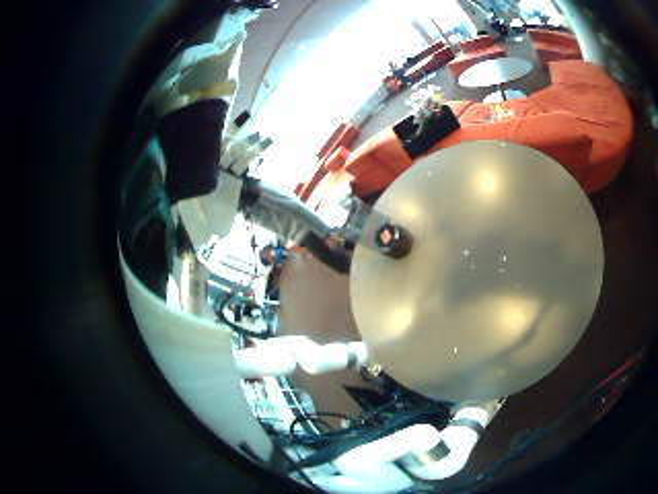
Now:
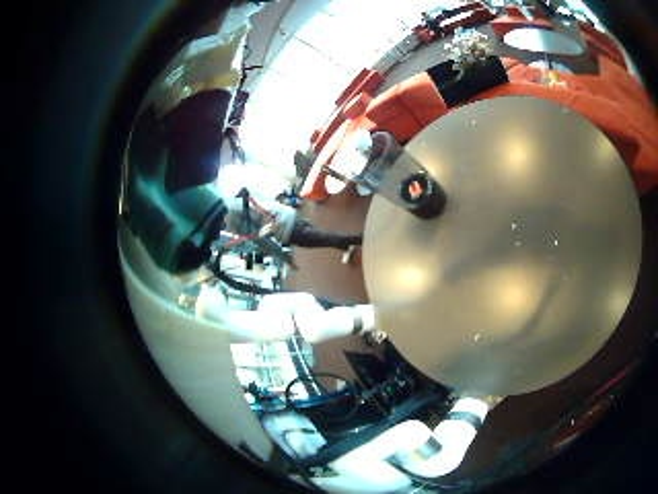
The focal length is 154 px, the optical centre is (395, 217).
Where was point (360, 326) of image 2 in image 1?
[355, 359]
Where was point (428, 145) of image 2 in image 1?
[396, 196]
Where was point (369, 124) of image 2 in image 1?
[348, 177]
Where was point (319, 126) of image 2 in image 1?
[303, 178]
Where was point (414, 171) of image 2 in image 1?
[384, 221]
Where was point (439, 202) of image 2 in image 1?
[406, 245]
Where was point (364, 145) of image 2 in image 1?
[343, 207]
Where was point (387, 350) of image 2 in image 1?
[385, 384]
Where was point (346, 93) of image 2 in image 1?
[326, 147]
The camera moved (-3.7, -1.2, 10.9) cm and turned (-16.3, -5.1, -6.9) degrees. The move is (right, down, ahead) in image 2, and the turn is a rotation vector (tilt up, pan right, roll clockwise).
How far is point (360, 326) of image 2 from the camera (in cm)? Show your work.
Match in image 1: (355, 359)
Lens distortion: too large to triangulate
Estimated depth ≈ 43.5 cm
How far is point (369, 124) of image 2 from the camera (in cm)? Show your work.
Match in image 1: (348, 177)
Lens distortion: too large to triangulate
Estimated depth ≈ 178.3 cm
